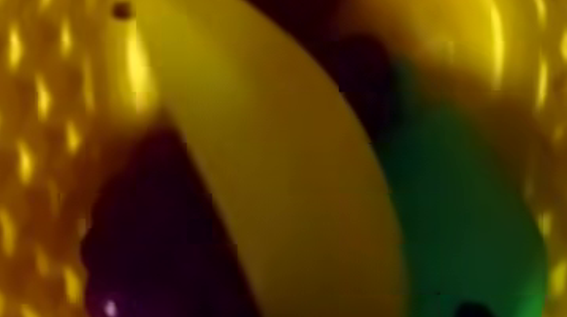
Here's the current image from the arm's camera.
far object the point at [117, 263] vs the point at [414, 87]: The point at [414, 87].
measured depth of the pear @ [466, 238]: 0.153 m.
the point at [168, 284] z-depth: 0.155 m.
the point at [91, 42] camera distance: 0.173 m.
camera depth of the point at [67, 70]: 0.166 m.
